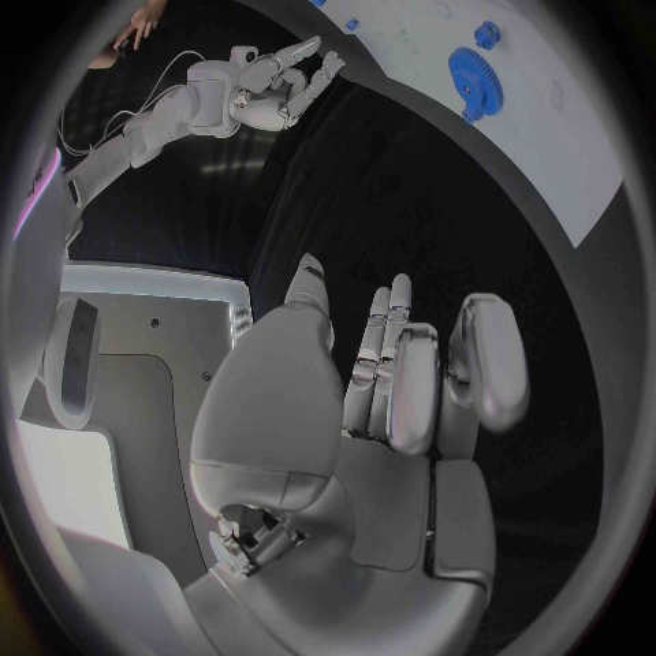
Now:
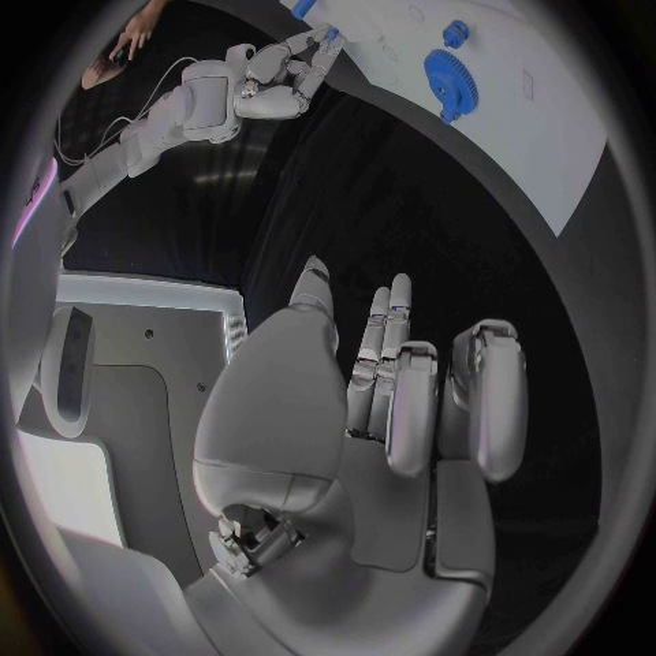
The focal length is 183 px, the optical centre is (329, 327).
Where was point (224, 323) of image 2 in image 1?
[230, 313]
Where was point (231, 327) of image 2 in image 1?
[237, 317]
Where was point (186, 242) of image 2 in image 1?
[192, 232]
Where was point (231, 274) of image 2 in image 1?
[237, 264]
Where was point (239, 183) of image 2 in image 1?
[247, 173]
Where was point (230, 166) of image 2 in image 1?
[237, 156]
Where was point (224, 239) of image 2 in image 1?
[231, 229]
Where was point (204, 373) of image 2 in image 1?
[210, 363]
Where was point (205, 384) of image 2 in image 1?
[210, 374]
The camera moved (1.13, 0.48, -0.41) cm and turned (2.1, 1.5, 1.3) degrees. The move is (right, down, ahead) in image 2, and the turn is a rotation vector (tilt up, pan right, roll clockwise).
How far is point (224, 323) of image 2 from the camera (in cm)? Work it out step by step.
Match in image 1: (230, 313)
Lens distortion: too large to triangulate
Depth by eye ≈ 145.0 cm
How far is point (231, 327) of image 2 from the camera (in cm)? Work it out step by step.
Match in image 1: (237, 317)
Lens distortion: too large to triangulate
Depth by eye ≈ 148.5 cm
